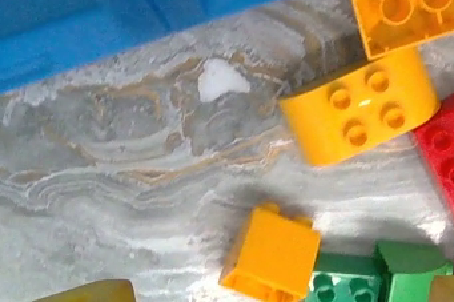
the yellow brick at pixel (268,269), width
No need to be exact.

3 cm

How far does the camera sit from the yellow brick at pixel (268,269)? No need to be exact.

21 cm

